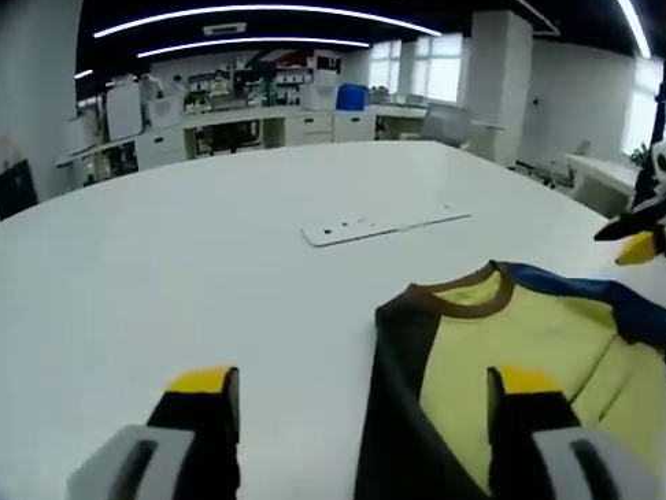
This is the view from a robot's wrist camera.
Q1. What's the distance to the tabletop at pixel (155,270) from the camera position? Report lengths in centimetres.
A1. 32.5 centimetres

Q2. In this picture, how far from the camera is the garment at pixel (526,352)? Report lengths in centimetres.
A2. 21.0 centimetres

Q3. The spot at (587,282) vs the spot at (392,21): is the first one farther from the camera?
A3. no

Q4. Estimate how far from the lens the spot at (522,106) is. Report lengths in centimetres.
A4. 334.9 centimetres

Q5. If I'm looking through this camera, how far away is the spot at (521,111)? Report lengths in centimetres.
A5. 339.5 centimetres

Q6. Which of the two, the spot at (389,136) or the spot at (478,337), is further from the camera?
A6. the spot at (389,136)

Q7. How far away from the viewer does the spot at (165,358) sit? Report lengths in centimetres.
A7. 21.4 centimetres

